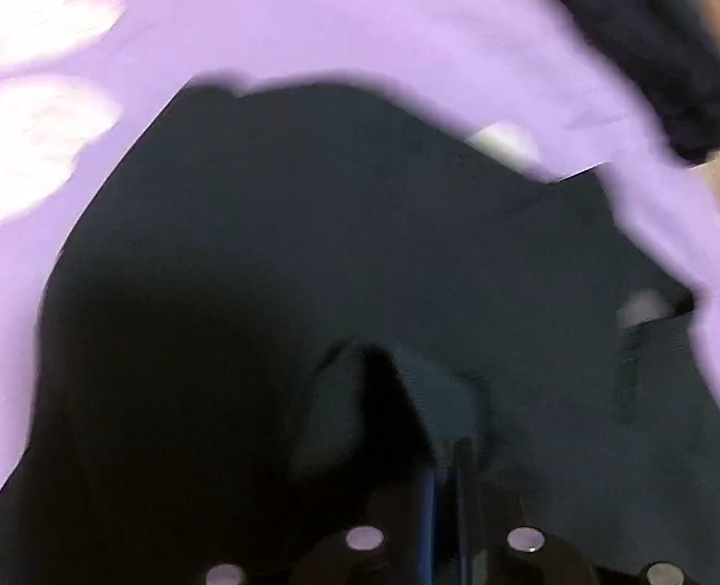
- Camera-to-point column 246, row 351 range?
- approximately 145 mm
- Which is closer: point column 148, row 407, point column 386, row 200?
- point column 148, row 407
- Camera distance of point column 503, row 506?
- approximately 82 mm
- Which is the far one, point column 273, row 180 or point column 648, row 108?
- point column 648, row 108
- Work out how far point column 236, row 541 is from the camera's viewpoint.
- approximately 122 mm
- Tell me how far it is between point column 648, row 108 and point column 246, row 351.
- approximately 408 mm
